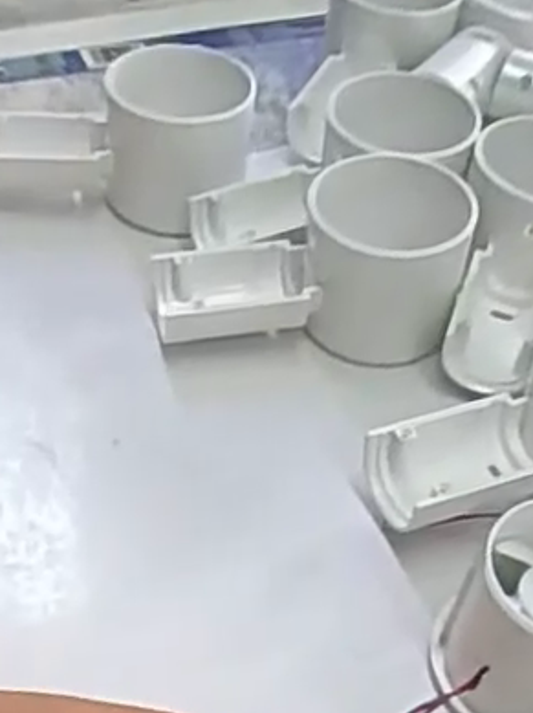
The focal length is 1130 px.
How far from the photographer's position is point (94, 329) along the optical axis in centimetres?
42.5

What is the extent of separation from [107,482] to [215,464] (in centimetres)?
3.8

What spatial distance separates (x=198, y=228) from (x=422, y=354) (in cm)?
10.3

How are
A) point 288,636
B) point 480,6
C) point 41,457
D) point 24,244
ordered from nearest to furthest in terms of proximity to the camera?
point 288,636
point 41,457
point 24,244
point 480,6

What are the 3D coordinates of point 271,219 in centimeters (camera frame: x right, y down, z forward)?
(0.2, -5.4, 46.7)

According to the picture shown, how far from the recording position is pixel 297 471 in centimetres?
38.2

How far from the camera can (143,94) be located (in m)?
0.454

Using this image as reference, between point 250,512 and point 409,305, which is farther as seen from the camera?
point 409,305

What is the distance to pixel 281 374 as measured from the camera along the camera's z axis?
1.384 feet

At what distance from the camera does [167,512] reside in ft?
1.216

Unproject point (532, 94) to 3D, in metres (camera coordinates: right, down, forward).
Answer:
(0.114, -0.111, 0.516)

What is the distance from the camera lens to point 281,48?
0.599m

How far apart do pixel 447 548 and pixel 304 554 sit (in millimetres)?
46

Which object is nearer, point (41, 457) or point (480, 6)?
point (41, 457)

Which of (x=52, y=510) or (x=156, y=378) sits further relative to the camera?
(x=156, y=378)

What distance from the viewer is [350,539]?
366 millimetres

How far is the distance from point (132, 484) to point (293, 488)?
0.054m

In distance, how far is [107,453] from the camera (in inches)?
15.08

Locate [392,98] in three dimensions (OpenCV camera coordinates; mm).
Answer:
(50, -101, 472)

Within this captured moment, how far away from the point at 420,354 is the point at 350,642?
0.433 ft

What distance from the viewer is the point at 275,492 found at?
0.377m

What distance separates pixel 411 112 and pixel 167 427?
16.9 cm

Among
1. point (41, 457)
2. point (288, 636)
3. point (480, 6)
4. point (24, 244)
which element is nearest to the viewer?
point (288, 636)
